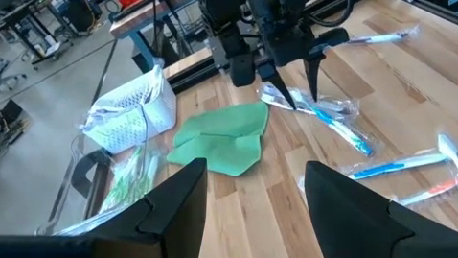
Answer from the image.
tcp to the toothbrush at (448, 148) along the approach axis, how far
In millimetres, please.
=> It's 232 mm.
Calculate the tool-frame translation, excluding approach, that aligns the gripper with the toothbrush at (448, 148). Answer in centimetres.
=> Shift 24.5 cm to the right and 9.2 cm down.
